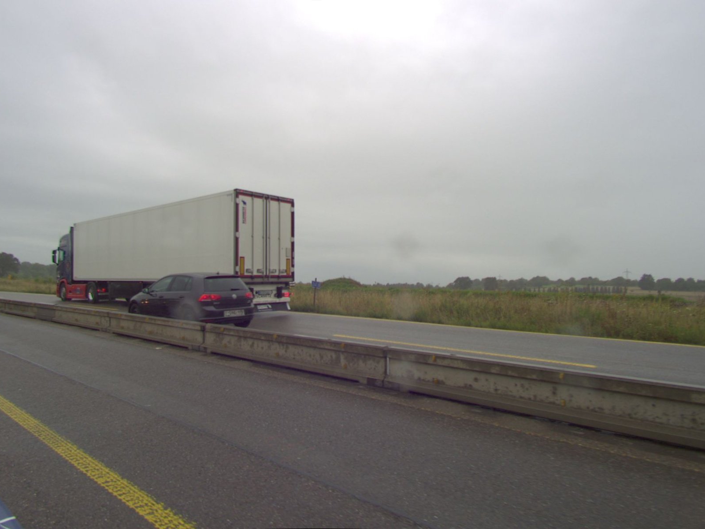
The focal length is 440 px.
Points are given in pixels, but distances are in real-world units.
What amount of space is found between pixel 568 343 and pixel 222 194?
1046 cm

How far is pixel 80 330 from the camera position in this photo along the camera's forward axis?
11.0 metres

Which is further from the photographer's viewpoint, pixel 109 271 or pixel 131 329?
pixel 109 271

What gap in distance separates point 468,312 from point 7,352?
43.2 ft

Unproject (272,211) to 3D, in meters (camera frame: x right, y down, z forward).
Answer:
(-2.35, -1.50, 12.61)

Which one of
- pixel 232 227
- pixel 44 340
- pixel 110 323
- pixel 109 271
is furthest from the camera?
pixel 109 271

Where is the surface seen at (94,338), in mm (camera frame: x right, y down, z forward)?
(-6556, 1836, 10702)

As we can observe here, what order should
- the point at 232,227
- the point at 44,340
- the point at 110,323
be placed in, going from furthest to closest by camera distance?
the point at 232,227
the point at 110,323
the point at 44,340

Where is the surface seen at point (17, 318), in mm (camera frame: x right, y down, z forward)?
(-11364, 1776, 14109)

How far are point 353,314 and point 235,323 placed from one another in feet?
23.2

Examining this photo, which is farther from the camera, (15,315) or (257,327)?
(15,315)

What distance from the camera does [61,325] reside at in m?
12.1

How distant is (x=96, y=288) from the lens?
788 inches

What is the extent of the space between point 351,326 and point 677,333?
24.7 feet

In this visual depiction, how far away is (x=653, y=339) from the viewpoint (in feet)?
35.5

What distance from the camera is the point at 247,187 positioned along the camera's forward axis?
12.8m

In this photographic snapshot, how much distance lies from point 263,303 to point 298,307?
3.27ft

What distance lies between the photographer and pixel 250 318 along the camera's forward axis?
343 inches

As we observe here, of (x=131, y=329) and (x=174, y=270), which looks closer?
(x=131, y=329)

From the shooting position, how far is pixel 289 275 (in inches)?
523

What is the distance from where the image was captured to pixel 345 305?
64.6ft

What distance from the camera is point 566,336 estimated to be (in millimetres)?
10500

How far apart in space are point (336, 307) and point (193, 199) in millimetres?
6860
